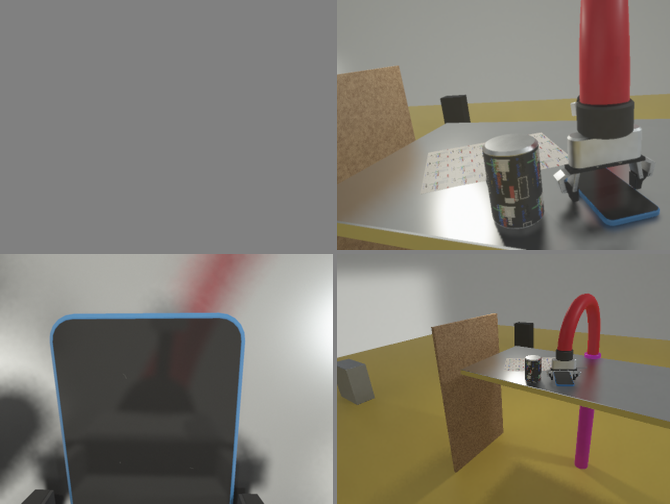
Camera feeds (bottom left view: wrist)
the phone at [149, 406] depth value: 0.098 m
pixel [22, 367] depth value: 0.103 m
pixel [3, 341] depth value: 0.100 m
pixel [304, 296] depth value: 0.094 m
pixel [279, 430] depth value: 0.109 m
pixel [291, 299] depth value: 0.095 m
